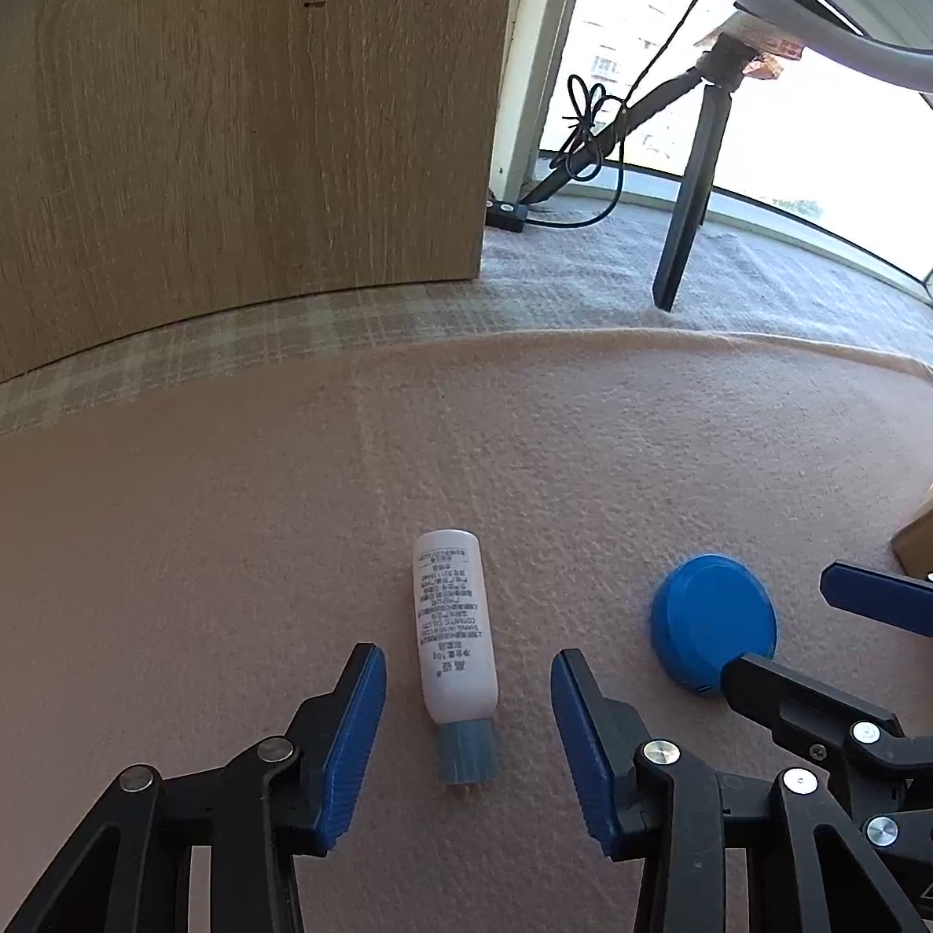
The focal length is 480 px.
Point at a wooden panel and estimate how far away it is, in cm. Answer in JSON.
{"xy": [167, 167], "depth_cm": 13.4}
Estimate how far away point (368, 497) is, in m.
0.165
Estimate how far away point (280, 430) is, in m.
0.174
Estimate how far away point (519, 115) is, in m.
0.228
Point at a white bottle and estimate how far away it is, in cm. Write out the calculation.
Location: (452, 623)
Edges: (419, 663), (495, 653)
Span in the image = √((495 - 419)² + (663 - 653)²) = 77 px
Actual span ≈ 2.1 cm
Depth = focal length · actual span / span in the image = 480 · 2.1 / 77 = 13.1 cm
